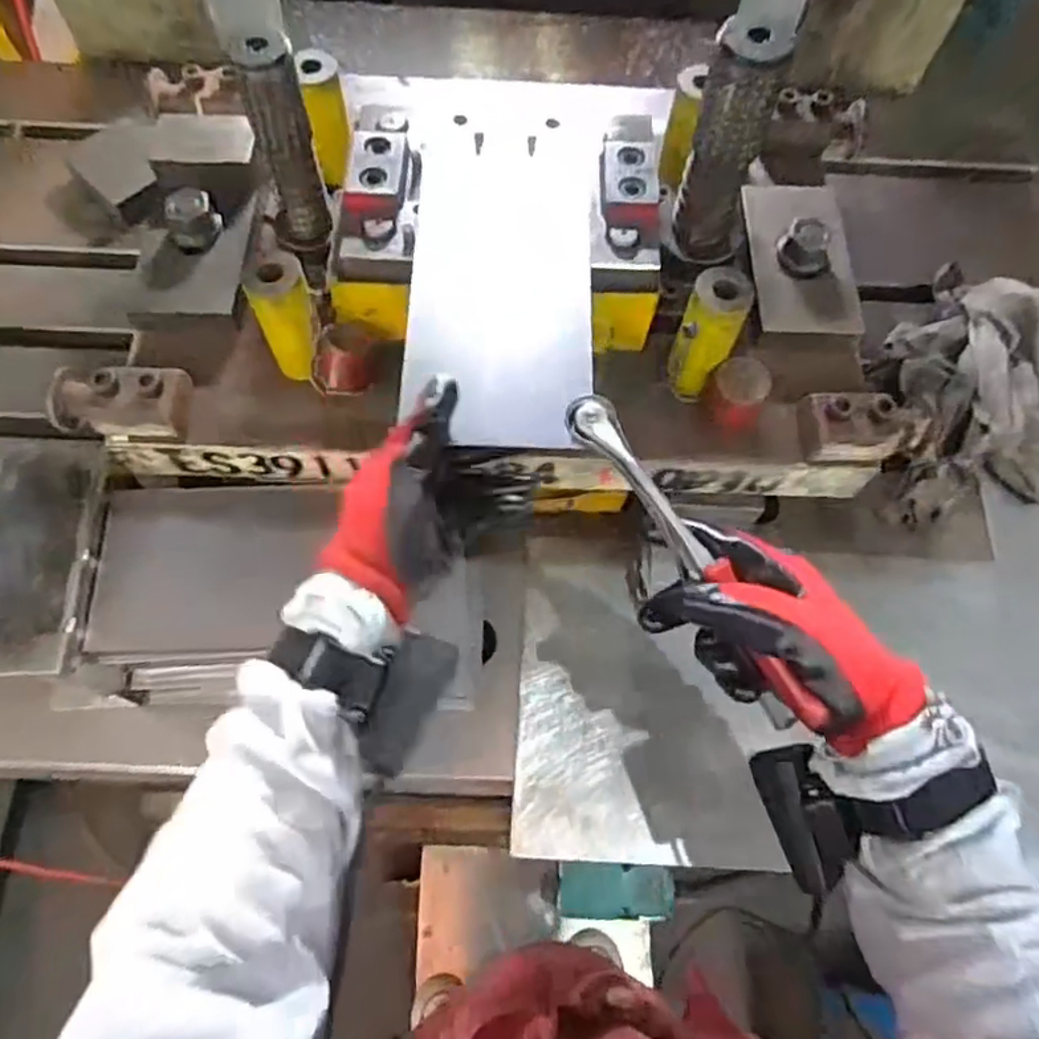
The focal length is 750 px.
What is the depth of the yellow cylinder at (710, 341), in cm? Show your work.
Edge pixels: (734, 267), (681, 399)
Real size ≈ 10.2 cm
Size in the image = √((734 - 681)² + (399 - 267)²) = 142 px
Distance from the camera = focal length · real size / size in the image = 750 · 10.2 / 142 = 53.9 cm
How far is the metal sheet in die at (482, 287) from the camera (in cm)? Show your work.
Edge pixels: (524, 127), (492, 447)
Real size ≈ 21.7 cm
Size in the image = √((524 - 492)² + (447 - 127)²) = 322 px
Distance from the camera = focal length · real size / size in the image = 750 · 21.7 / 322 = 50.5 cm
